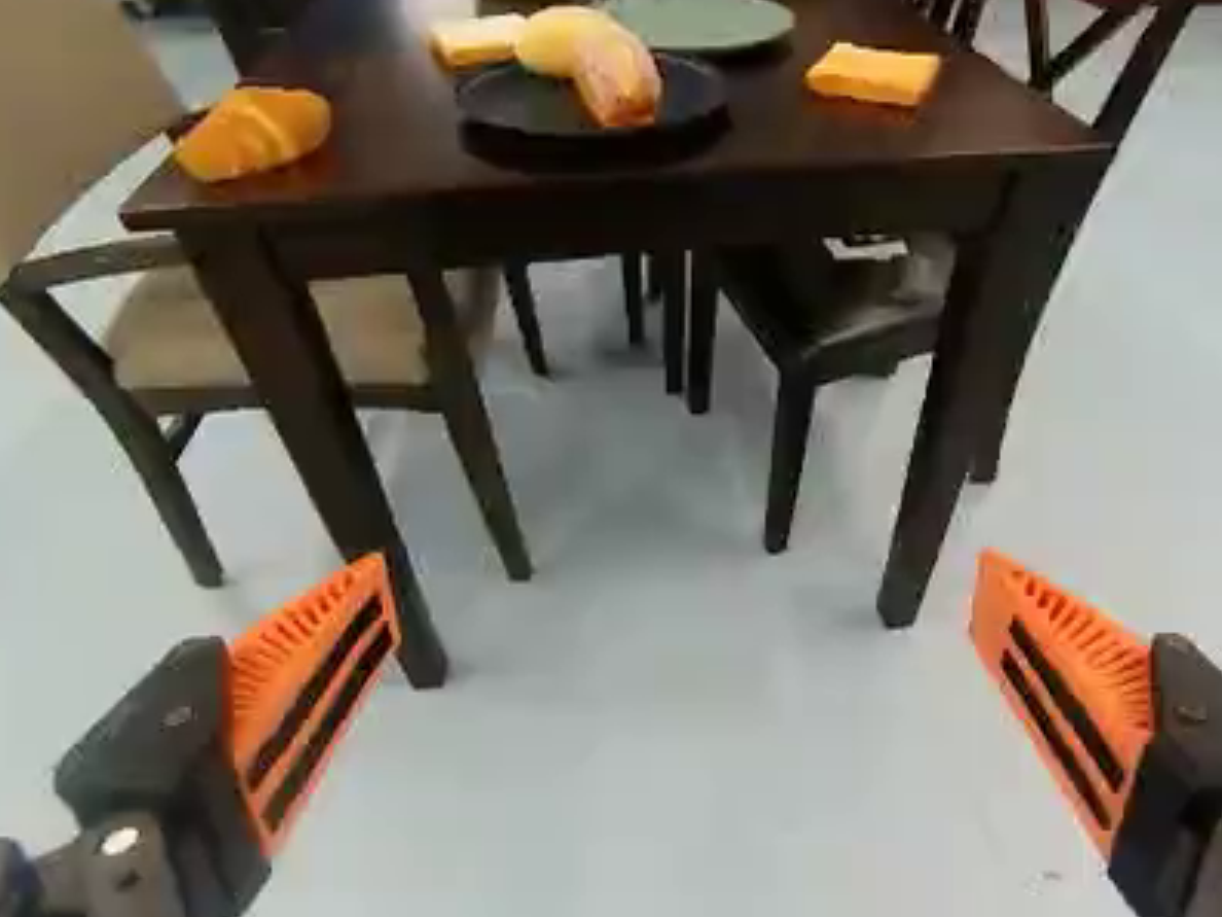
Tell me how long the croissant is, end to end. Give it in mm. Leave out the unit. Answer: 122
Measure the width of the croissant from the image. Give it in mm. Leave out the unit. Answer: 69
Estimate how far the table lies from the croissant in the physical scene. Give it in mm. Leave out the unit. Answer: 151
